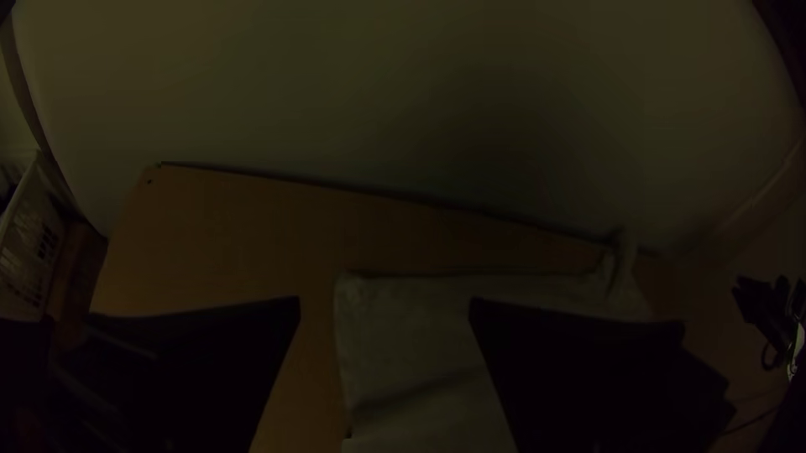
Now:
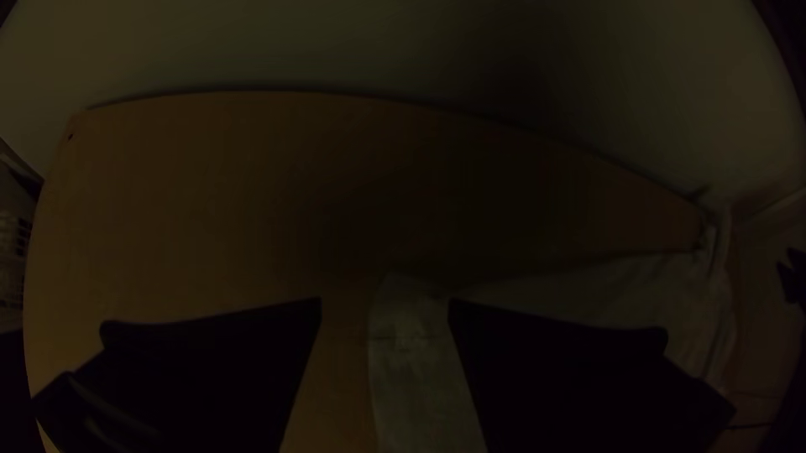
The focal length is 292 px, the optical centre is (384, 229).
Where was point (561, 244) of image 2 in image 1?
[443, 267]
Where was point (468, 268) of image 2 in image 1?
[386, 274]
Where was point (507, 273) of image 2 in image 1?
[407, 278]
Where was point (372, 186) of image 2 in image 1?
[342, 235]
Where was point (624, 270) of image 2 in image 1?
[496, 285]
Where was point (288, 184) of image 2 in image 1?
[303, 232]
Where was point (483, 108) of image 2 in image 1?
[406, 196]
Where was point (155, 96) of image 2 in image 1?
[222, 172]
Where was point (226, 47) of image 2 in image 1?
[269, 154]
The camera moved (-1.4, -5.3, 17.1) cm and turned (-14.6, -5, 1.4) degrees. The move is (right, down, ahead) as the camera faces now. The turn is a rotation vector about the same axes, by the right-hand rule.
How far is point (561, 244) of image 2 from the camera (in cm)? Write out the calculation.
Same point in image 1: (443, 267)
Lens distortion: too large to triangulate
Depth ≈ 16.3 cm
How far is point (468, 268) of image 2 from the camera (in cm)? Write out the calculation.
Same point in image 1: (386, 274)
Lens distortion: small
Without the rotation = (386, 274) rotated by (14.6, 5, -1.4) degrees = (412, 199)
Disparity in y = 199 − 268 = -69 px
Pixels from centre = 199 − 229 = -30 px
Depth = (focal length × move down − pixels from centre × move ahead) ÷ disparity = (292 × (-5.3) − (-30) × 17.1) ÷ (-69) = (-1547.6 − (-513)) ÷ (-69) = -1034.6 ÷ (-69) = 15.0 cm
